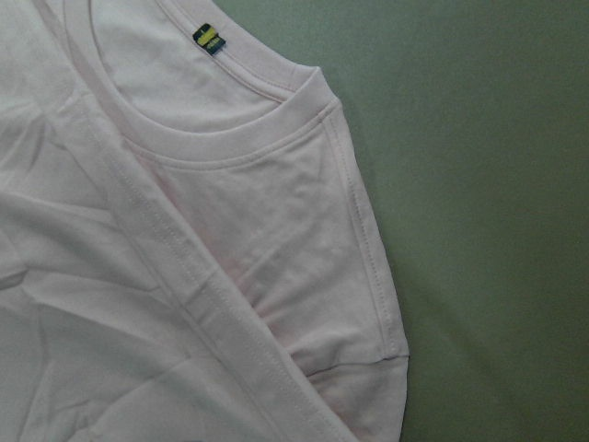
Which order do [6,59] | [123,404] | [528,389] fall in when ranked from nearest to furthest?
[528,389], [123,404], [6,59]

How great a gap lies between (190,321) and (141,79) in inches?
5.39

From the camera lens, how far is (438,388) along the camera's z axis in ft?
0.69

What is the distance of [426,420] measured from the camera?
210 mm

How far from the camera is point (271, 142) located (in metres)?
0.23

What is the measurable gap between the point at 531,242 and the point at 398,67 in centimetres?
11.2

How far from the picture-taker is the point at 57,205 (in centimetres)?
23.9

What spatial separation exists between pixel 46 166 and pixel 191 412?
0.16 metres

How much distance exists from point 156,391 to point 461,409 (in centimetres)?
15.5

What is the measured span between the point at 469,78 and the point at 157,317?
206 millimetres

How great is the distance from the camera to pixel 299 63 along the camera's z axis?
23.0 centimetres

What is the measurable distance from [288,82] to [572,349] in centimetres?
19.6

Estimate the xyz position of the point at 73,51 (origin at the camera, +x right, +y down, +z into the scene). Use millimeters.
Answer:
(-129, -98, 246)

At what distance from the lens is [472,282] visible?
212mm

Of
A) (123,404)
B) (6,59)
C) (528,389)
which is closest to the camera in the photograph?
(528,389)

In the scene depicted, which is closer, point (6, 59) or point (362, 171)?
point (362, 171)

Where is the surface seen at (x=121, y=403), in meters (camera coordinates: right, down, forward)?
(-0.093, 0.098, 0.226)

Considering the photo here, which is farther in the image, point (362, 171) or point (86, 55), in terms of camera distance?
point (86, 55)

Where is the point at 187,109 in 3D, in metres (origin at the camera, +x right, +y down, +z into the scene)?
(-0.060, -0.061, 0.235)

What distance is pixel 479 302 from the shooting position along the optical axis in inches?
8.32

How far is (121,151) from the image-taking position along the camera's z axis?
0.24m

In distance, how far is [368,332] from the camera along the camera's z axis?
0.21m

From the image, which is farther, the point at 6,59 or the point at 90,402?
the point at 6,59
